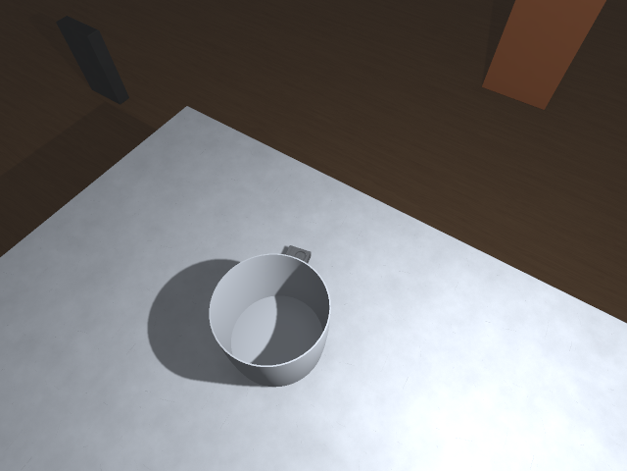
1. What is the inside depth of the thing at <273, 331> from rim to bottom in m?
0.152m
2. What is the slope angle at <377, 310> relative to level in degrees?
0 deg
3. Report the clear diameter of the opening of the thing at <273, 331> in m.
0.195m
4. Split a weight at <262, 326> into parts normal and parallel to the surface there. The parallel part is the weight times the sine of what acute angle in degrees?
0 deg
